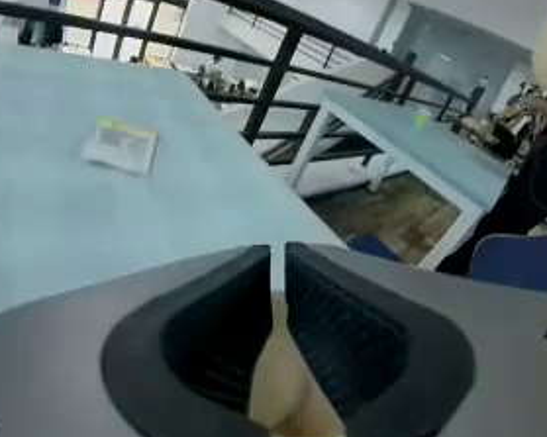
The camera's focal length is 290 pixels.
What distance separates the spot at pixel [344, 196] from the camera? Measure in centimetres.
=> Estimated at 206.4 cm.
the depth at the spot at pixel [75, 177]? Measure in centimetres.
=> 29.3 cm or so.
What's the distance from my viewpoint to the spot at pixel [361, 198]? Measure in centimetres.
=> It's about 215.6 cm away.
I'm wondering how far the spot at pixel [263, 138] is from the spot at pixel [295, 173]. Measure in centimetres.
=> Close to 22.0 cm.
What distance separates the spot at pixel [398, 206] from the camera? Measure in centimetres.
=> It's 229.2 cm away.
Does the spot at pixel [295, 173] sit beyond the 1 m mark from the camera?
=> Yes.
